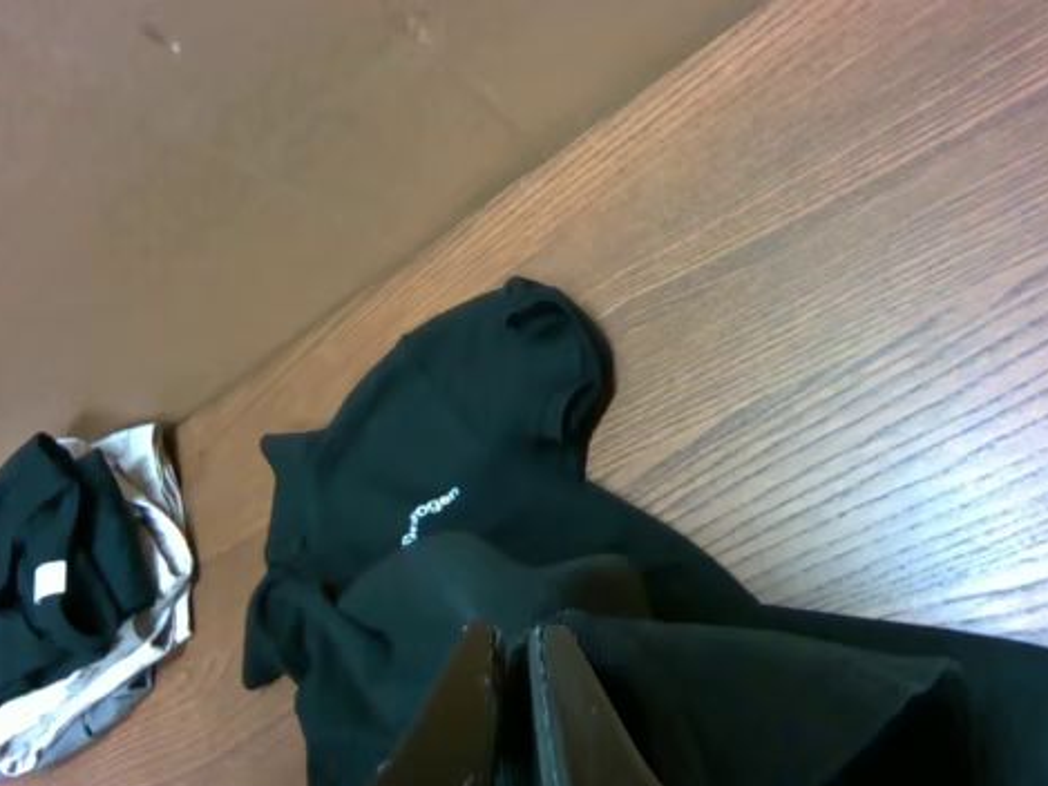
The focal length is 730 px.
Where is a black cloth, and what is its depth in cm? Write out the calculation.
Position in the image: (56, 516)
Edges: (13, 455), (73, 668)
Size in the image = sqrt((73 - 13)^2 + (668 - 455)^2) = 221 px
Real size: about 19.5 cm
Distance = focal length * real size / size in the image = 730 * 19.5 / 221 = 64.4 cm
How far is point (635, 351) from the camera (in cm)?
46.3
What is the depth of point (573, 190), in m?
0.536
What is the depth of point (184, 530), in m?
0.700
